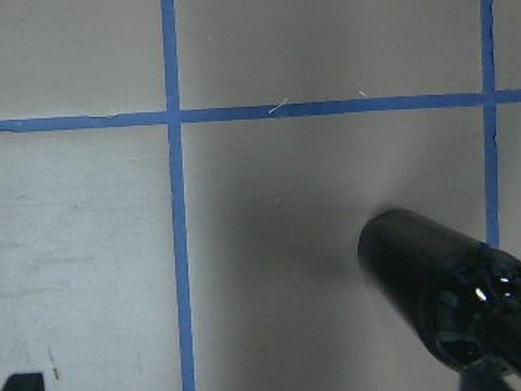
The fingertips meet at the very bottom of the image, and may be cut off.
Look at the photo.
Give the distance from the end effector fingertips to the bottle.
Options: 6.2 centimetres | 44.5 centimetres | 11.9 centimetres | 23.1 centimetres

23.1 centimetres

